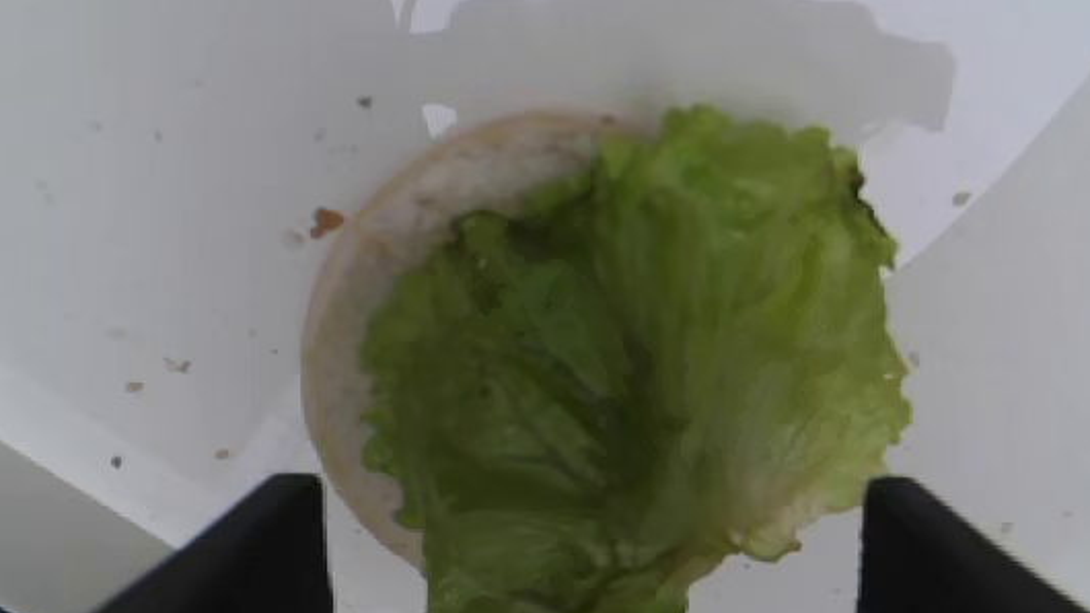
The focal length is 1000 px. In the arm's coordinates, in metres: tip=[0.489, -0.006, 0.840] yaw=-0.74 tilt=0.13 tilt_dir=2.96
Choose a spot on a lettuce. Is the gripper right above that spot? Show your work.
Lettuce: at (638, 375)
Spot straight below the gripper: (613, 434)
Error right in the picture ≈ 0.002 m
Error up in the picture ≈ 0.008 m
Picture right, in the arm's axes = (cos(yaw), sin(yaw)) = (cos(-0.74), sin(-0.74)) = (0.738, -0.674)
Picture up, in the arm's axes = (-sin(yaw), cos(yaw)) = (0.674, 0.738)
Move = error right × picture right + error up × picture up = 0.002 × (0.738, -0.674) + 0.008 × (0.674, 0.738) = (0.007, 0.005) m
New position = tip + move = (0.489, -0.006) + (0.007, 0.005) = (0.496, -0.001) m
Distance to move = √(0.007² + 0.005²) = 0.009 m
Lined up (within 0.02 m)? 0.009 < 0.02, so yes
